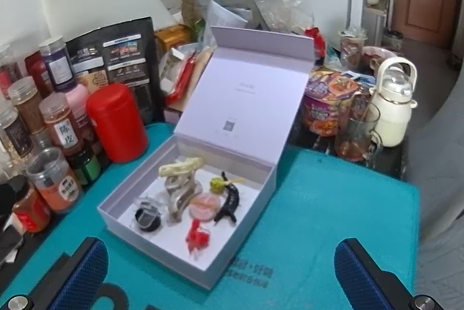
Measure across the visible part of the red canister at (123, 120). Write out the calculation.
Physical size ≈ 9.8 cm
Edges: (97, 133), (139, 113)
Apparent size = √((139 − 97)² + (133 − 113)²) = 47 px
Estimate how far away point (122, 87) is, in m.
0.572
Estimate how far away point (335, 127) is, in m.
0.624
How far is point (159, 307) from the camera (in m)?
0.381
